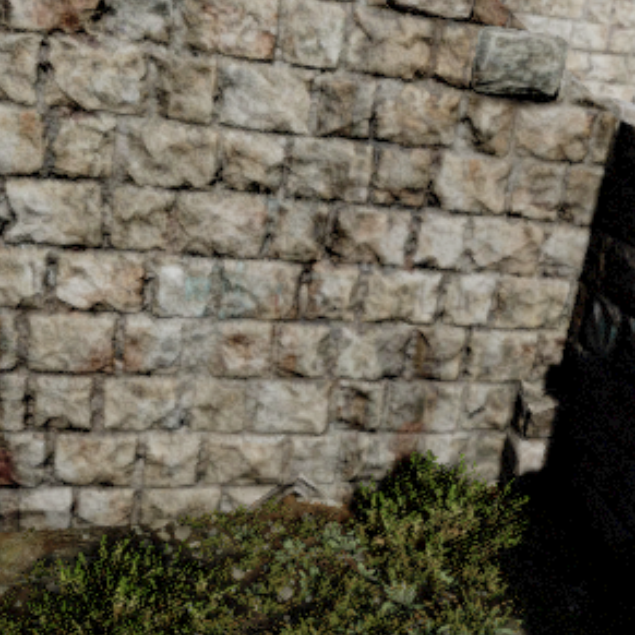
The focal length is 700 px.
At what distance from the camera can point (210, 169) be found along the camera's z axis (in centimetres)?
481

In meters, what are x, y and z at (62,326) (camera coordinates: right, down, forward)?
(-1.81, 0.03, 5.03)

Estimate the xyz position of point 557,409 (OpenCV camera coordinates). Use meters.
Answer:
(2.01, 0.72, 6.02)

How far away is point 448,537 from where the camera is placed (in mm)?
5605

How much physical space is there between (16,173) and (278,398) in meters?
2.55

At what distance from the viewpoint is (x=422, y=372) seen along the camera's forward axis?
584cm

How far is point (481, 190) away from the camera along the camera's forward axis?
5.33m

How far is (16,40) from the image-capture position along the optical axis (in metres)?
4.23

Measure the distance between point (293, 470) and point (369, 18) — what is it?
3.58 meters

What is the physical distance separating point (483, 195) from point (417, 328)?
118 cm

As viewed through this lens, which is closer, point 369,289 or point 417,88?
point 417,88

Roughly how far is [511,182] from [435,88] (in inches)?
39.2

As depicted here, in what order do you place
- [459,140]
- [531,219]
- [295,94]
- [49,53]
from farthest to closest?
[531,219] > [459,140] > [295,94] > [49,53]

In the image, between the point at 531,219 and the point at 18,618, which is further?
the point at 531,219

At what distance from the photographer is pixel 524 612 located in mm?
5124

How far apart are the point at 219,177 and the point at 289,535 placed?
9.30 feet

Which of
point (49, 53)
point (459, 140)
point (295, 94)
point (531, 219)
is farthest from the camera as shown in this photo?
point (531, 219)

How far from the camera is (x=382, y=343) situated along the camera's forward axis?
5662 mm

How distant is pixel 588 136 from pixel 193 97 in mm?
3083

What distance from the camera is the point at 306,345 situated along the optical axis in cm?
551

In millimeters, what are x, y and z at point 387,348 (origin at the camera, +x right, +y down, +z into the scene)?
(560, 201, 5683)

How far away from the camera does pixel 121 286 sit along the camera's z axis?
5006mm

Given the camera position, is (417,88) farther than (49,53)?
Yes
